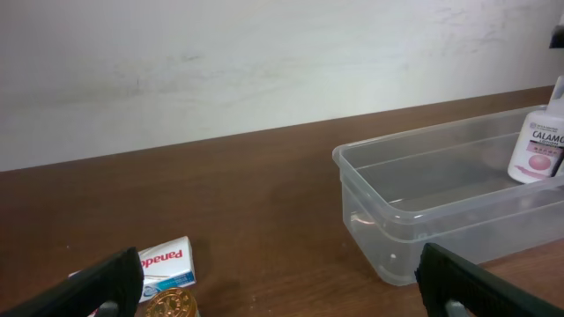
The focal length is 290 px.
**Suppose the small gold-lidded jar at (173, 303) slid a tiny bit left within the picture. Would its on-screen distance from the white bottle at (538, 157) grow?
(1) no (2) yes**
2

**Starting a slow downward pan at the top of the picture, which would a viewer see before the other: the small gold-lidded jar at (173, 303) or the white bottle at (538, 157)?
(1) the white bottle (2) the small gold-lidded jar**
1

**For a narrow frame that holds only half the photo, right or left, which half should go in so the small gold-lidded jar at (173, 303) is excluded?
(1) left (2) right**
2

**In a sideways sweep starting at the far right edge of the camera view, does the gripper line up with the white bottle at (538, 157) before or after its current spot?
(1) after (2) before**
2

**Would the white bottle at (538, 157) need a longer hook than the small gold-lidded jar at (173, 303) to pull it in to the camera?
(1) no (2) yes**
2

